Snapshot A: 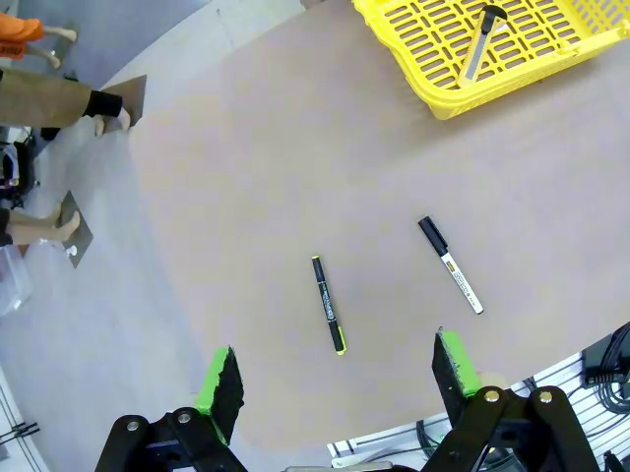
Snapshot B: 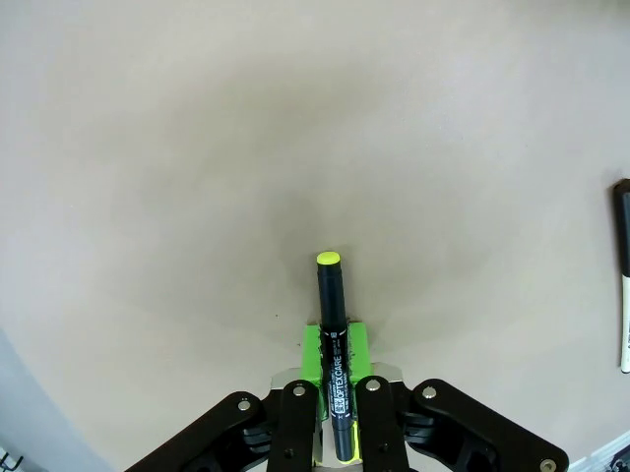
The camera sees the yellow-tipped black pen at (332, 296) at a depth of 13.9 cm.
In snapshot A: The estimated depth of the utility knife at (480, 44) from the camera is 37.0 cm.
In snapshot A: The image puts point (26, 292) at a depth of 199.9 cm.
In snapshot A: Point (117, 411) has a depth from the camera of 180.6 cm.
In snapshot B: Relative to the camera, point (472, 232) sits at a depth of 13.6 cm.
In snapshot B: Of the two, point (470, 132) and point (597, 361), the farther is point (597, 361).
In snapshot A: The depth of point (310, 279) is 46.6 cm.
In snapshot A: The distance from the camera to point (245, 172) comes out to 48.6 cm.
